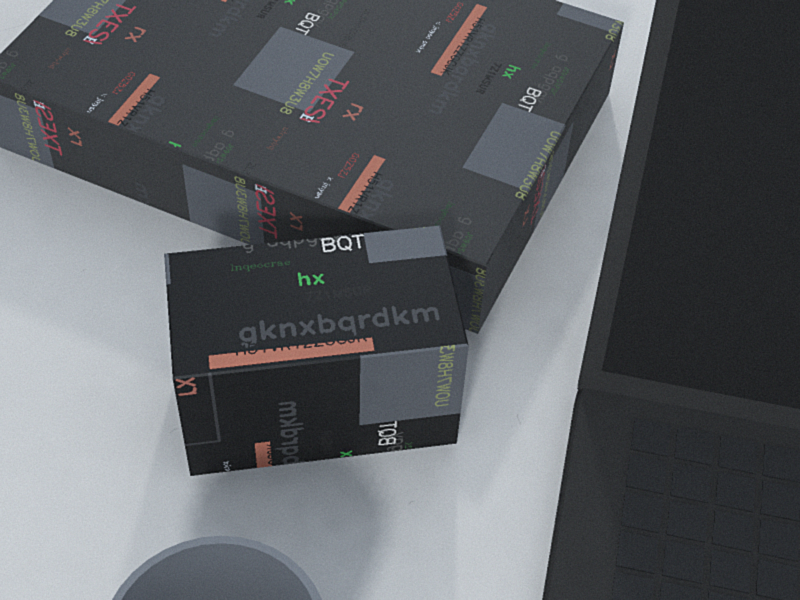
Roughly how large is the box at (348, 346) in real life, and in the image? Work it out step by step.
True span ≈ 11.7 cm
Endpoints: (172, 365), (465, 334)
Span in the image = sqrt((465 - 172)^2 + (365 - 334)^2) = 295 px
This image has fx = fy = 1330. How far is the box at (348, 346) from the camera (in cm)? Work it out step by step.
Depth = focal length * true span / span in the image = 1330 * 11.7 / 295 = 52.7 cm
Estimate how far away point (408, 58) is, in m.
0.670
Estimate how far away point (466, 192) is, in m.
0.615
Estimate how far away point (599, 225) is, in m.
0.674
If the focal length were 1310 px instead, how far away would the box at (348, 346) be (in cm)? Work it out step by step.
Depth = focal length * true span / span in the image = 1310 * 11.7 / 295 = 52.0 cm
